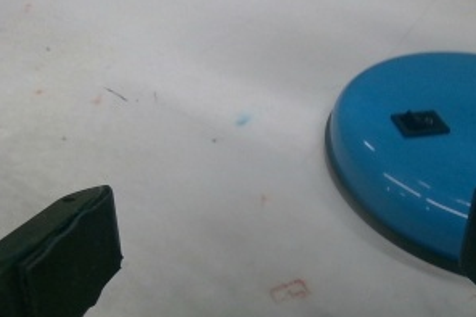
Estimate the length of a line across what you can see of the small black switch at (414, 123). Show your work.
True span ≈ 2.1 cm
Endpoints: (394, 123), (444, 123)
Span in pixels = 444 - 394 = 50 px
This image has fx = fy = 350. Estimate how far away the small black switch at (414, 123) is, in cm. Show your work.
Depth = focal length × true span / span in pixels = 350 × 2.1 / 50 = 14.7 cm
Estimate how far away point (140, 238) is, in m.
0.148
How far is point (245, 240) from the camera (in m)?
0.146
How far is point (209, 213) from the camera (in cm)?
15.7
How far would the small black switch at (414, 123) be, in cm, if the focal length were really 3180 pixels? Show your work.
Depth = focal length × true span / span in pixels = 3180 × 2.1 / 50 = 133.6 cm
